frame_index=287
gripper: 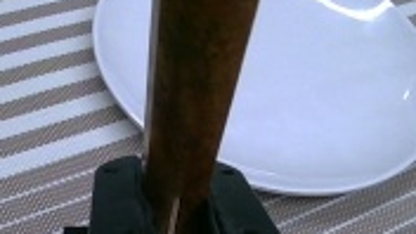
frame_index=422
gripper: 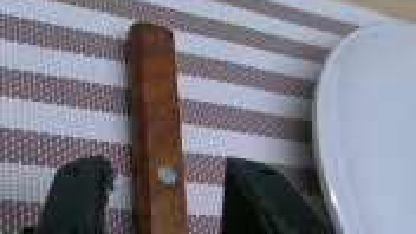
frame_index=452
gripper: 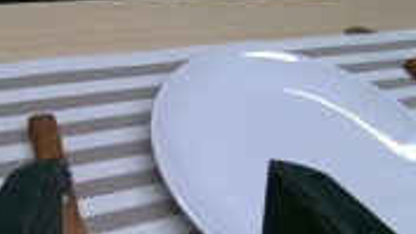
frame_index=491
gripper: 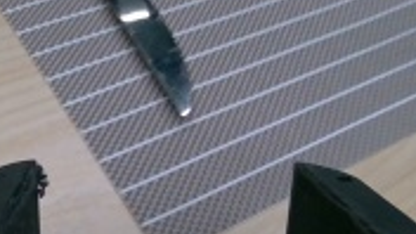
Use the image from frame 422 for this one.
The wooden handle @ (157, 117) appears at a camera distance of 15.8 centimetres.
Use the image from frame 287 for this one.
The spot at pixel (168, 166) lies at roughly 8.3 centimetres from the camera.
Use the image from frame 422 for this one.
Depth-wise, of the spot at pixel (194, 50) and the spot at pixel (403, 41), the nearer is the spot at pixel (194, 50).
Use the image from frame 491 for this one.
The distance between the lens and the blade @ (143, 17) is 19.8 centimetres.
